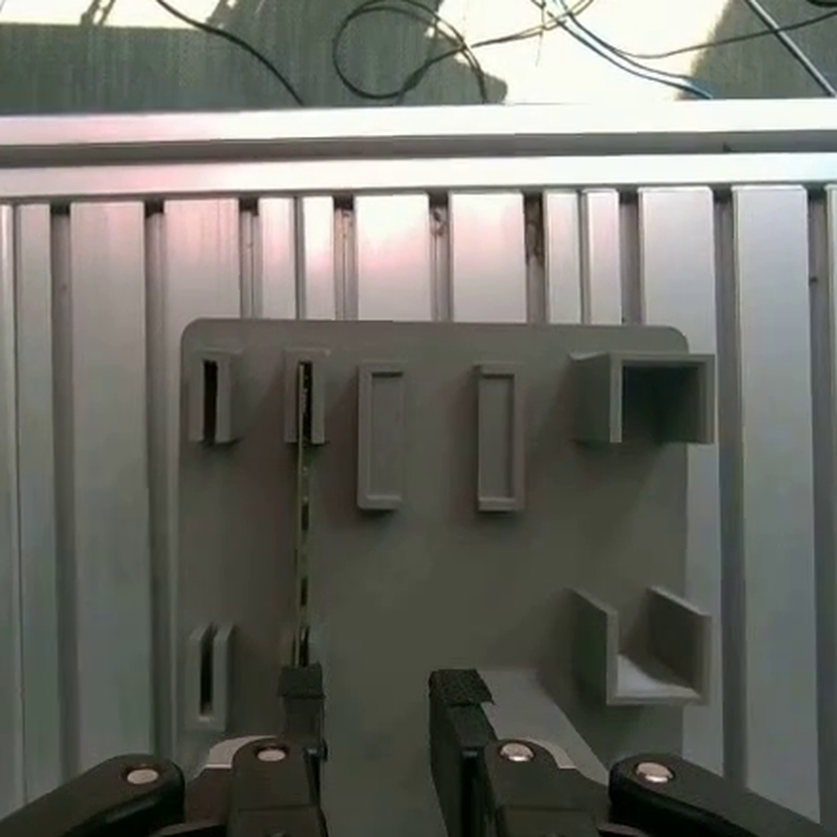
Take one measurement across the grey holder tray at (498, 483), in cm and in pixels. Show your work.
True span ≈ 20.5 cm
Edges: (176, 583), (681, 591)
Apparent span = √((681 − 176)² + (591 − 583)²) = 505 px
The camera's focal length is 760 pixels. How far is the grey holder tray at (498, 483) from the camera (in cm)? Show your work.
Distance = focal length × true span ÷ apparent span = 760 × 20.5 ÷ 505 = 30.9 cm
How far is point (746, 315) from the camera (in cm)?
31.3
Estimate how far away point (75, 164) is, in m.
0.318
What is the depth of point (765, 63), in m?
1.148
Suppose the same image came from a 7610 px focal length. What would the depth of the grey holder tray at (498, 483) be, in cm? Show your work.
Distance = focal length × true span ÷ apparent span = 7610 × 20.5 ÷ 505 = 308.9 cm
